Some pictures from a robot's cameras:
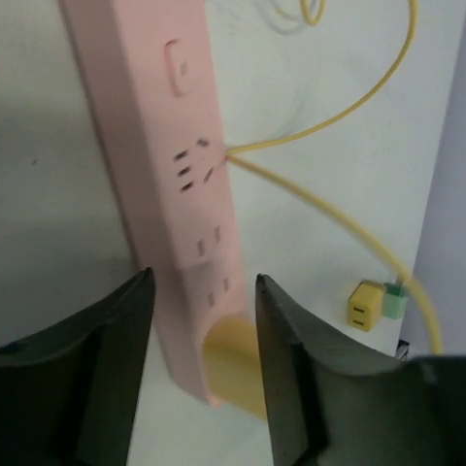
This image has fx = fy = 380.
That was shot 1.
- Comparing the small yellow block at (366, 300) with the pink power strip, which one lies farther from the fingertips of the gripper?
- The small yellow block.
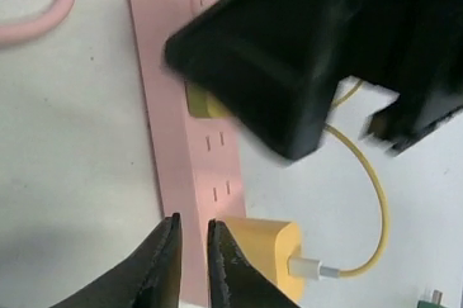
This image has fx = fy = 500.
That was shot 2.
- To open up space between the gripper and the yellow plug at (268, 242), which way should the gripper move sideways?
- Left.
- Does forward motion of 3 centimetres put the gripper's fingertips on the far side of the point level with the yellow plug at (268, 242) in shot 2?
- No.
